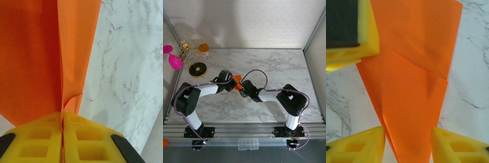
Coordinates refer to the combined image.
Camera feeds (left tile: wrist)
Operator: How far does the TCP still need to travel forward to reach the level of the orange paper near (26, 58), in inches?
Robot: 1.0 in.
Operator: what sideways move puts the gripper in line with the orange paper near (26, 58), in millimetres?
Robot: Left by 27 mm.
